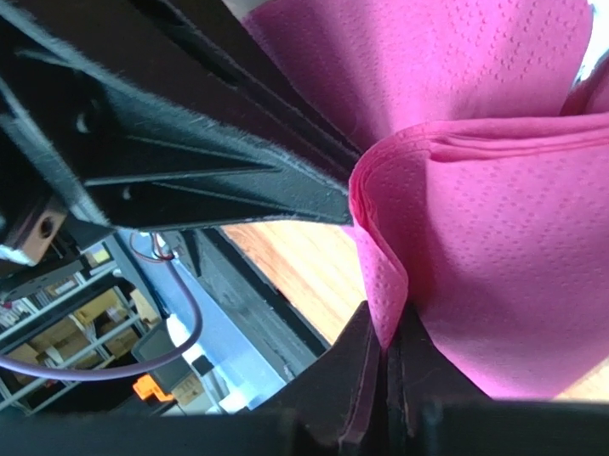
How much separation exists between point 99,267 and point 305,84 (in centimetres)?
443.1

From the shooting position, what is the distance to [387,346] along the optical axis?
0.107 metres

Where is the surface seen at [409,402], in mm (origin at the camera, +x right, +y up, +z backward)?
(15, -25, -77)

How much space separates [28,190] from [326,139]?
79 millimetres

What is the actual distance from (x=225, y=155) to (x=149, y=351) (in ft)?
13.333

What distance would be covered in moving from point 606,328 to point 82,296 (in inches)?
180.45

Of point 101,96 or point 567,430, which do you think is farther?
point 101,96

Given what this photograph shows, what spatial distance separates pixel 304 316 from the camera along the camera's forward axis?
0.323m

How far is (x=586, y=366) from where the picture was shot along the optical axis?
12.2 cm

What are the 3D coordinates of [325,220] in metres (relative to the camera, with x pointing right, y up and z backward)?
(0.007, 0.002, -0.161)

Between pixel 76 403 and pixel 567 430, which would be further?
pixel 76 403

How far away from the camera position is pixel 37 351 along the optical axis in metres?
4.366

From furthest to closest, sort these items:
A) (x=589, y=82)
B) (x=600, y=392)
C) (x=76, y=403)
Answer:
1. (x=76, y=403)
2. (x=600, y=392)
3. (x=589, y=82)

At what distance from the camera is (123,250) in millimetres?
862

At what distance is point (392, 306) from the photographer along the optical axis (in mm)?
115

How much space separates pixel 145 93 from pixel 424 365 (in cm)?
7.7

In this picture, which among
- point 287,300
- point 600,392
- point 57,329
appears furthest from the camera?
point 57,329

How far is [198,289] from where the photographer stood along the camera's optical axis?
1.808 ft

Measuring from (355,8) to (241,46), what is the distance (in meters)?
0.028

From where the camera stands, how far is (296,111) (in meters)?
0.140

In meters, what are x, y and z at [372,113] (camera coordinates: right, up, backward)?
(0.019, 0.030, -0.145)

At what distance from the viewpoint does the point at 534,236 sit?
99mm

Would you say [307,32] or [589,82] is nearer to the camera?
[589,82]
